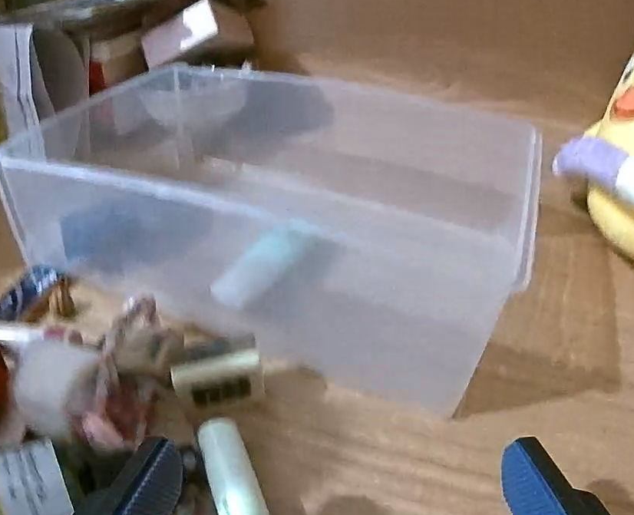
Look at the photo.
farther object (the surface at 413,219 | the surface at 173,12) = surface at 173,12
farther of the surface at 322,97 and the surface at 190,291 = surface at 322,97
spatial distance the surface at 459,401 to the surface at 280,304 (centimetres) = 7.8
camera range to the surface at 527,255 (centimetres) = 14.0
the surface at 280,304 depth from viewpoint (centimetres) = 17.8
